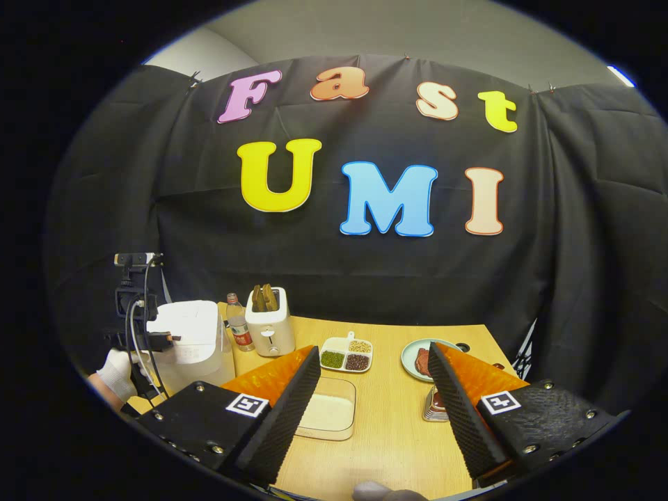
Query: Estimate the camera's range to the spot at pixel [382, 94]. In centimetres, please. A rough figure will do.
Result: 69 centimetres
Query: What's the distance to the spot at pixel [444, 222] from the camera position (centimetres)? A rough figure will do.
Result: 76 centimetres
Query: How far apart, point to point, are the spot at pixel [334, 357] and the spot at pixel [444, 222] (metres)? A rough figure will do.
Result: 0.66 metres
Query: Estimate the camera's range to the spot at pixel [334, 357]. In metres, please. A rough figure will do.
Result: 0.60 metres
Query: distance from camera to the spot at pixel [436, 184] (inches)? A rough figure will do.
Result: 29 inches
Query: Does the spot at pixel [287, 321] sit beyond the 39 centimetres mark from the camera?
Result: yes
